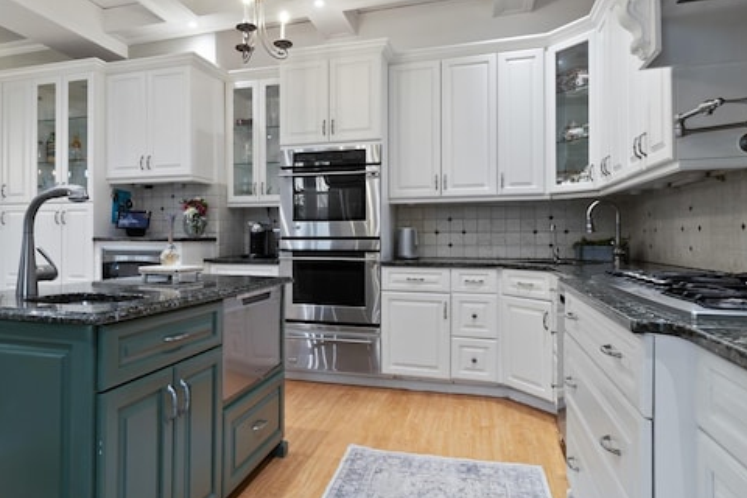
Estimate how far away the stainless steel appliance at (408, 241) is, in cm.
394.3
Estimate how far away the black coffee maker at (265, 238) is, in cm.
434.4
